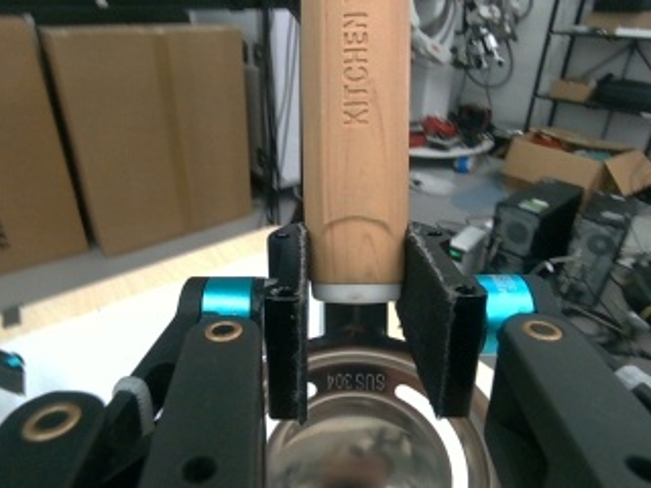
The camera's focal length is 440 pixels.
distance from camera to the spot at pixel (200, 64) ... 1.9 m
the spot at pixel (200, 64) to the spot at pixel (3, 249) straight line ... 1.1 m
deeper of the spot at pixel (432, 102) and the spot at pixel (3, 249) ... The spot at pixel (432, 102)
d(the spot at pixel (35, 271), the spot at pixel (127, 279)) ... 1.5 m
the spot at pixel (127, 279) range from camera ... 0.7 m
